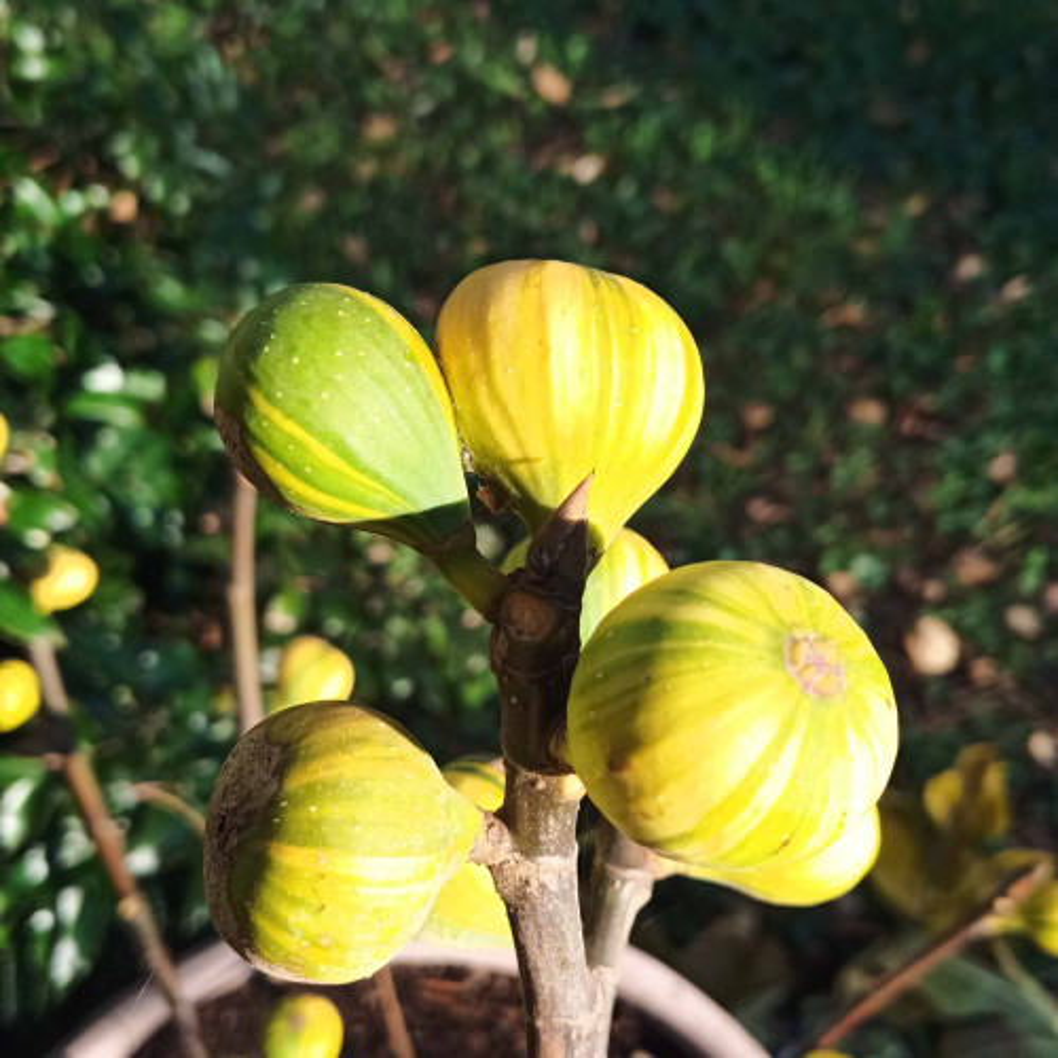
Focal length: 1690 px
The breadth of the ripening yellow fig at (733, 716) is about 43mm.
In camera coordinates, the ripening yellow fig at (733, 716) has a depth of 220mm.
